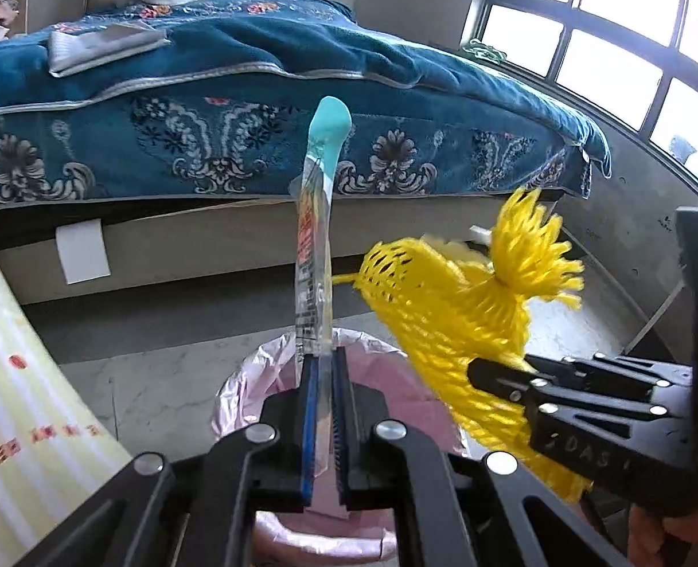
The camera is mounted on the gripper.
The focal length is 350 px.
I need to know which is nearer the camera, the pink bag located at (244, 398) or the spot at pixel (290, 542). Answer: spot at pixel (290, 542)
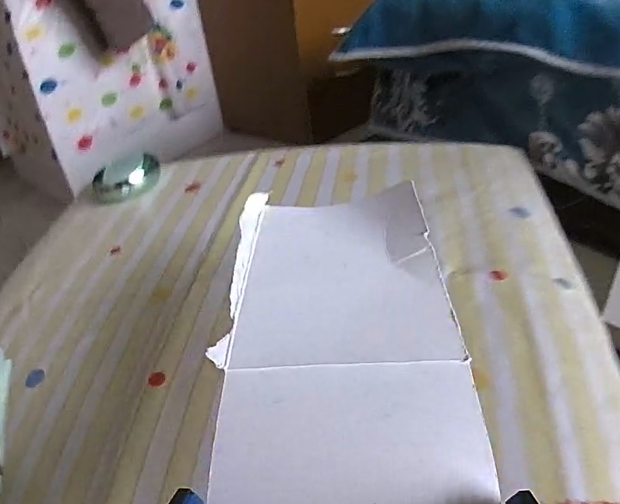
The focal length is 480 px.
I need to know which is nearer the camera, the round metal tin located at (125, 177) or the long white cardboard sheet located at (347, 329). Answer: long white cardboard sheet
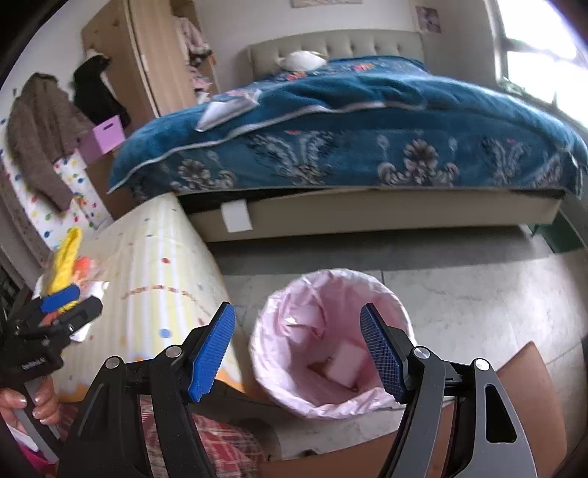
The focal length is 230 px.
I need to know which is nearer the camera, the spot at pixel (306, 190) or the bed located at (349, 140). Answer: bed located at (349, 140)
